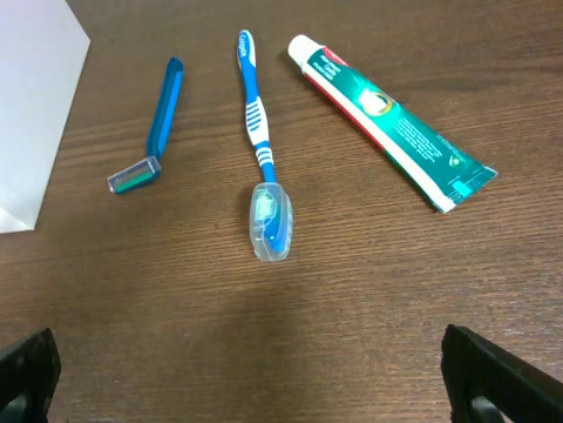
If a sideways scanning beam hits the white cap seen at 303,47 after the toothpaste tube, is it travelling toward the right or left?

left

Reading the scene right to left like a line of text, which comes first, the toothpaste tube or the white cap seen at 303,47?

the toothpaste tube

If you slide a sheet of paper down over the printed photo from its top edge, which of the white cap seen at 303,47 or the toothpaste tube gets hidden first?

the white cap

